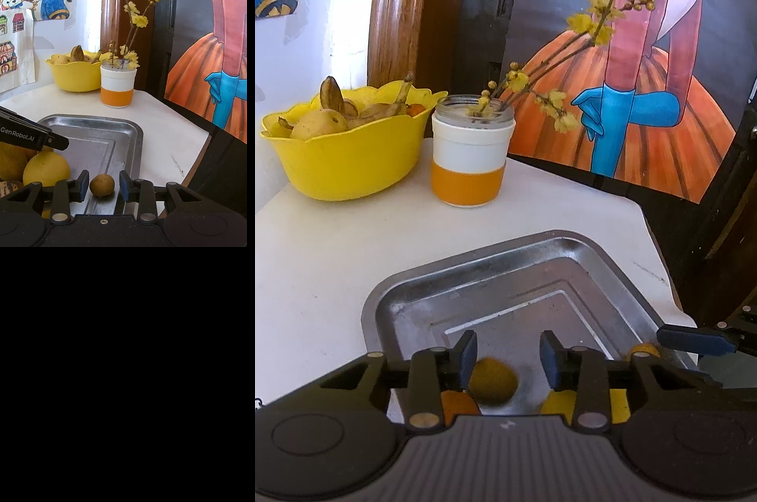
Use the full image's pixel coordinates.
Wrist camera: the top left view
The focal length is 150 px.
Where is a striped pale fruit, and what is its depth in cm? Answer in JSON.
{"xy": [2, 190], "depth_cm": 11.9}
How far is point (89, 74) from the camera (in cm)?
34.4
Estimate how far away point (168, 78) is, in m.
0.544
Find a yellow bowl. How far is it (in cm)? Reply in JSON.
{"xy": [76, 76], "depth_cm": 34.3}
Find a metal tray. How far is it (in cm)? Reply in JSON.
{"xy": [122, 128], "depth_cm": 26.0}
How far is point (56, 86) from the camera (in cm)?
44.4
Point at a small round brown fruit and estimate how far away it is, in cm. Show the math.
Position in the image: (102, 184)
Opposite edges: (98, 174), (105, 196)
Apparent size = sqrt((105 - 98)^2 + (196 - 174)^2) = 23 px
Physical size ≈ 2.5 cm
Depth = focal length * physical size / apparent size = 150 * 2.5 / 23 = 16.3 cm
